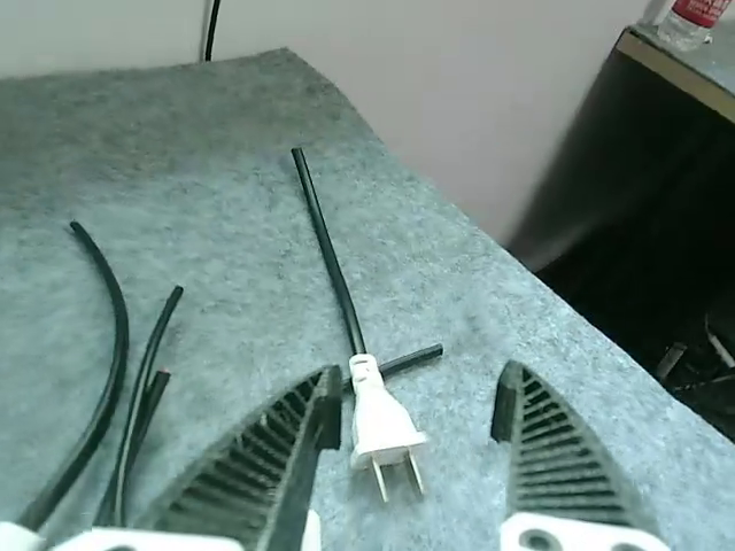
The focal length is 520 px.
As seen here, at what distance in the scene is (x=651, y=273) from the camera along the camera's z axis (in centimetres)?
121.6

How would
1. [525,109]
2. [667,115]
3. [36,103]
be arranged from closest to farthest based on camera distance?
[36,103], [525,109], [667,115]

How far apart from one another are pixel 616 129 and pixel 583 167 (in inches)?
3.59

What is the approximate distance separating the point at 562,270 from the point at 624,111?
51.7 cm

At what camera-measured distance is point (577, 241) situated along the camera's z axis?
4.403 feet

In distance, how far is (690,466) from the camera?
0.270m

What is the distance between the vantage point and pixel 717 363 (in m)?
1.061

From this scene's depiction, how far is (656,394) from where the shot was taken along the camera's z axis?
0.298 meters

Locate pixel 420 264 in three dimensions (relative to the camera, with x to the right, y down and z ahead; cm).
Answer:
(2.6, -0.7, 33.4)

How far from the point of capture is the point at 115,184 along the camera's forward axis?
310mm

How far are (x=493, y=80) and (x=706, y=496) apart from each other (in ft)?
1.830

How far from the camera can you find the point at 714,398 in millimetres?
1024

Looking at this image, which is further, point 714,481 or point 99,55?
point 99,55

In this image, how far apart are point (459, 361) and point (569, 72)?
2.121 ft

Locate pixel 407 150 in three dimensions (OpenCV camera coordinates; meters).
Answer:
(0.035, -0.162, 0.670)

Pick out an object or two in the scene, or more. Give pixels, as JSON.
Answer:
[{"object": "black cord", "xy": [327, 254]}, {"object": "white plug", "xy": [385, 424]}]

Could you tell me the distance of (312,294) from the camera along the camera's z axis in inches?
11.60

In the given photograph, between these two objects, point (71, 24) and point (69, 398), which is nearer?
point (69, 398)
